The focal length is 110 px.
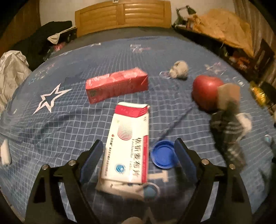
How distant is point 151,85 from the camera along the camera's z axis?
238 millimetres

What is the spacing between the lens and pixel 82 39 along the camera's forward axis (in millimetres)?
896

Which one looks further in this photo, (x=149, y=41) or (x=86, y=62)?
(x=149, y=41)

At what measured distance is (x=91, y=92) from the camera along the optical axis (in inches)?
7.45

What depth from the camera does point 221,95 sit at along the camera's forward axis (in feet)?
0.429

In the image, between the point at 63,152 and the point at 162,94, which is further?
the point at 162,94

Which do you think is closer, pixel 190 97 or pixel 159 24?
pixel 190 97

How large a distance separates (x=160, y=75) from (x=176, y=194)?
0.271 m

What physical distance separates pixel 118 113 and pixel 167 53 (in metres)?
0.368

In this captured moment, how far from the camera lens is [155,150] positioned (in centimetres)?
14.0

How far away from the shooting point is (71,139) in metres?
0.150

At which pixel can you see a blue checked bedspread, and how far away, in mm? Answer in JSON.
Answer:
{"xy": [68, 124], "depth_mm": 167}

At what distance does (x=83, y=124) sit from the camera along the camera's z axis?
0.167 m

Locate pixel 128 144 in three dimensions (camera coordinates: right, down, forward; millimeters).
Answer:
(-15, 42, 139)

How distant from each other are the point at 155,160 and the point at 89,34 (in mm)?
1784

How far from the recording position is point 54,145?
140mm

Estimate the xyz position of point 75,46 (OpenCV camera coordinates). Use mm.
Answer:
(-591, -629, 703)

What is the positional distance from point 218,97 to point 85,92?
27.7cm

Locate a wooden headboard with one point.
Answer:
(123, 15)
